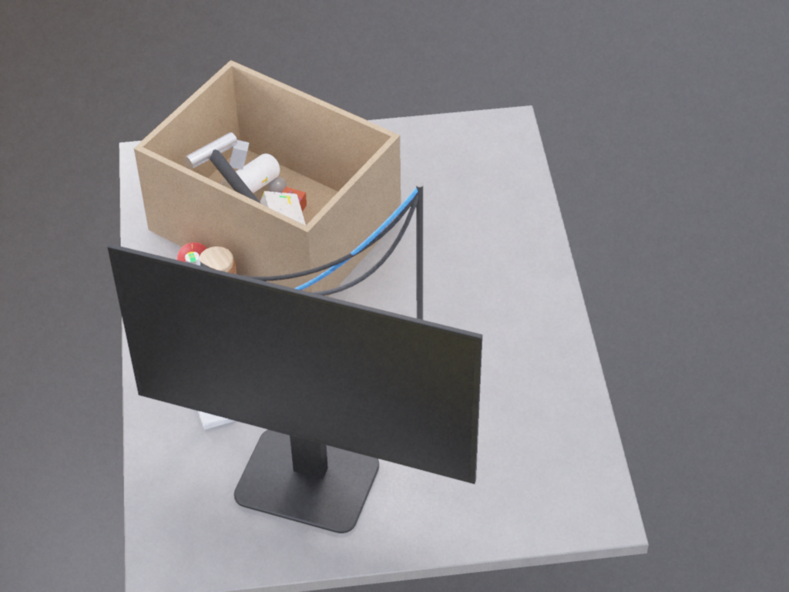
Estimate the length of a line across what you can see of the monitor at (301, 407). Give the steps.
Real size ~ 59.8 cm
Endpoints: (132, 366), (477, 450)
Size in the image = sqrt((477 - 132)**2 + (450 - 366)**2) = 355 px
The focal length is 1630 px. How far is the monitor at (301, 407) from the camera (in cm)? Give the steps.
Depth = focal length * real size / size in the image = 1630 * 59.8 / 355 = 274.6 cm
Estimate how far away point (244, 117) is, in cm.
329.1
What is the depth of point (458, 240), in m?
3.185
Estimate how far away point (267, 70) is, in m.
4.745
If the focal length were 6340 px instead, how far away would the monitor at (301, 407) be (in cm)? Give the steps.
Depth = focal length * real size / size in the image = 6340 * 59.8 / 355 = 1068.0 cm
